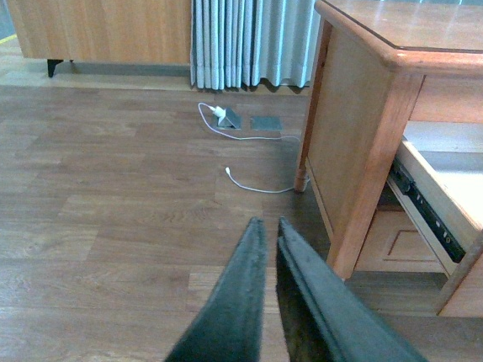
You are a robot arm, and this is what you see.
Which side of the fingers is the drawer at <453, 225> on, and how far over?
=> 9.0 inches to the right
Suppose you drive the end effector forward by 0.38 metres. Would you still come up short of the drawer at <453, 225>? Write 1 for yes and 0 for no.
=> 0
